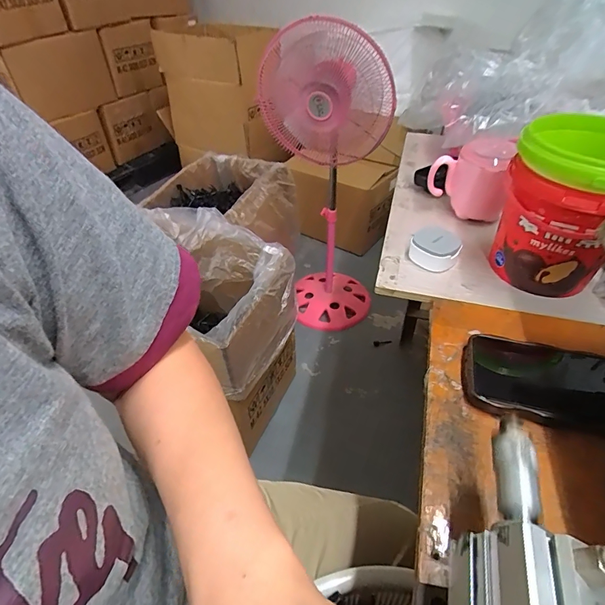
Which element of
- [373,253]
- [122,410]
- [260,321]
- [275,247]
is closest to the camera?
[122,410]

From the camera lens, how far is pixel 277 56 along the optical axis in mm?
1002

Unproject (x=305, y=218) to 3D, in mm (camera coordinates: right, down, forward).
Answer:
(13, -367, 1737)

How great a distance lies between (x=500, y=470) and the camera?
0.23 meters

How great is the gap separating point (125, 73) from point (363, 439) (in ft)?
6.92

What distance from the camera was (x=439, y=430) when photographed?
320mm

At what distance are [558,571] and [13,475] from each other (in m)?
0.22

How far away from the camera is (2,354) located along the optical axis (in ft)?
0.45

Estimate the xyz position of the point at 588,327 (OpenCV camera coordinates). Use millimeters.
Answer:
(290, 25, 401)

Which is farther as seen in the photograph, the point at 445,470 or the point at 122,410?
the point at 445,470

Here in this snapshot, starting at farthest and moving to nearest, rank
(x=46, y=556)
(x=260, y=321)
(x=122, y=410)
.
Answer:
(x=260, y=321) → (x=122, y=410) → (x=46, y=556)

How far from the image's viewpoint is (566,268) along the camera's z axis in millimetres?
409

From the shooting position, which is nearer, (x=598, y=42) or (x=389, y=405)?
(x=598, y=42)

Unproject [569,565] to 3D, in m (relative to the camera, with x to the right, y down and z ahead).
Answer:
(0.116, 0.114, 0.172)

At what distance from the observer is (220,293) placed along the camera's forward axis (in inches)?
39.89

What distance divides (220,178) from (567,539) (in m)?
1.40

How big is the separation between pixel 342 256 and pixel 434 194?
3.841ft

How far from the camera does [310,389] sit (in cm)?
122.4

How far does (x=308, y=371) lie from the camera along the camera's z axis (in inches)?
49.56

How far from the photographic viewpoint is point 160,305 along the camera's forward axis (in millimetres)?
246

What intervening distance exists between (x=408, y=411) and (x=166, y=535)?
2.982 feet

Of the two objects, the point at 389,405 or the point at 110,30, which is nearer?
the point at 389,405

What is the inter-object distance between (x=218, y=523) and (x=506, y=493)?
0.508 feet
